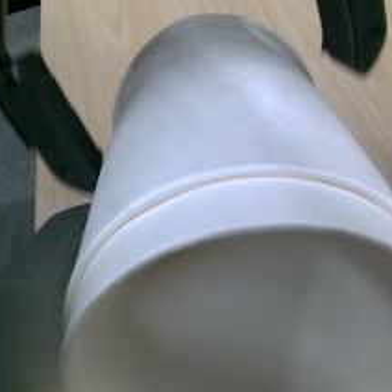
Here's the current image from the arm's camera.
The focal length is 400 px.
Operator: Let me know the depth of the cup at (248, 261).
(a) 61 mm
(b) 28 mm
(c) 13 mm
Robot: a
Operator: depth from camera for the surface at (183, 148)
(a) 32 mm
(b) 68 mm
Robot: b
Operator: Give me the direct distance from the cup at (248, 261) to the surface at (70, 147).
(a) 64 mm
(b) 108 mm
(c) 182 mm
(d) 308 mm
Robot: a
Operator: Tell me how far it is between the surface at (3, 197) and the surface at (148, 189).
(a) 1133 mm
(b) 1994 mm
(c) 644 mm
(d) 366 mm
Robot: a
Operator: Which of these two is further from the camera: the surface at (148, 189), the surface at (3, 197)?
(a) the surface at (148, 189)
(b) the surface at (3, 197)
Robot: b
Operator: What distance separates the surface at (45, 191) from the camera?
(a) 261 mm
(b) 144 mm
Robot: a
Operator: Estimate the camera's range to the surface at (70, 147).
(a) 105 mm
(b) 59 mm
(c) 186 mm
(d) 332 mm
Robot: a
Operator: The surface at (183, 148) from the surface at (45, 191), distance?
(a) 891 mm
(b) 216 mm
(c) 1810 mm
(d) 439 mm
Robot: b
